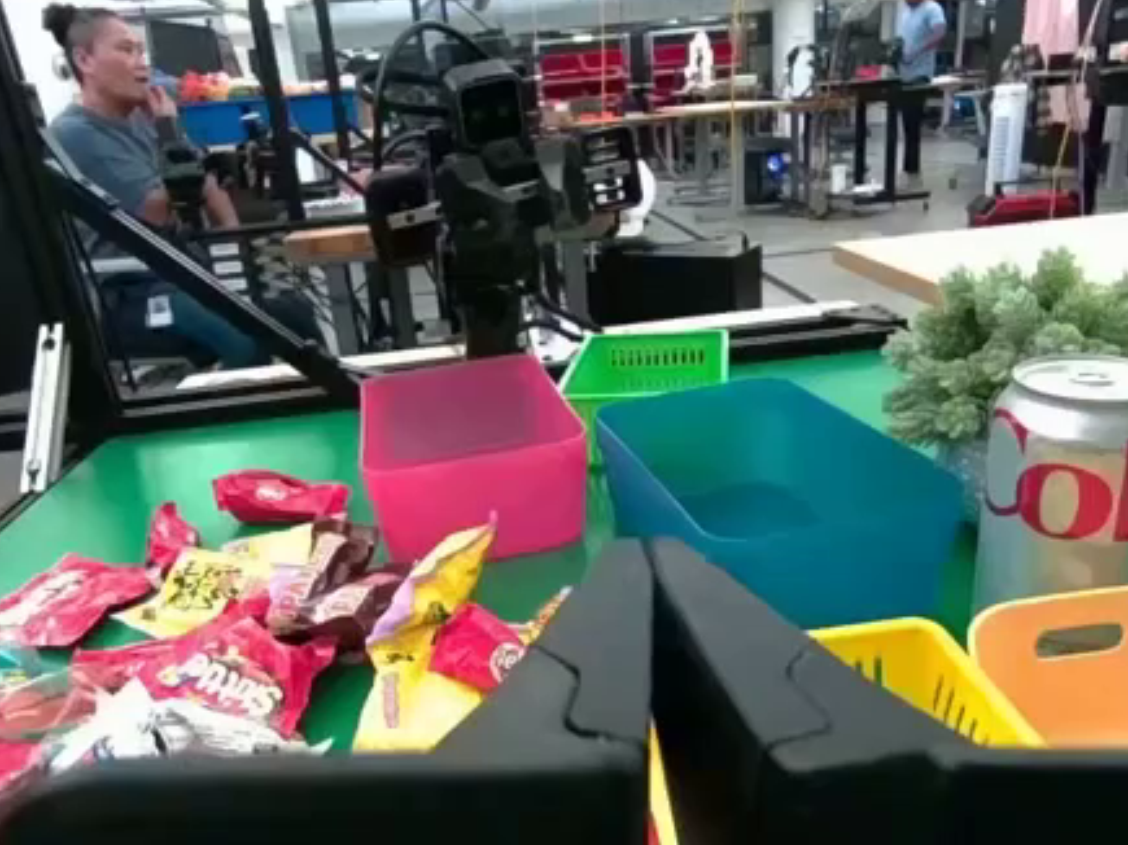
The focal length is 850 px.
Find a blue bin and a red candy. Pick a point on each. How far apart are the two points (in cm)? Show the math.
Blue bin: pixel (753, 473), depth ≈ 53.9 cm
Red candy: pixel (258, 496), depth ≈ 55.0 cm
Gap in the image plane ≈ 32.1 cm
Depth gap = 55.0 - 53.9 = 1.1 cm
Straight-line distance = √(gap in the image plane² + depth gap²) = √(32.1² + 1.1²) = 32.1 cm
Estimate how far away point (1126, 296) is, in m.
0.414
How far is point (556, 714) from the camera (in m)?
0.063
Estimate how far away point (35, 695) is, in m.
0.366
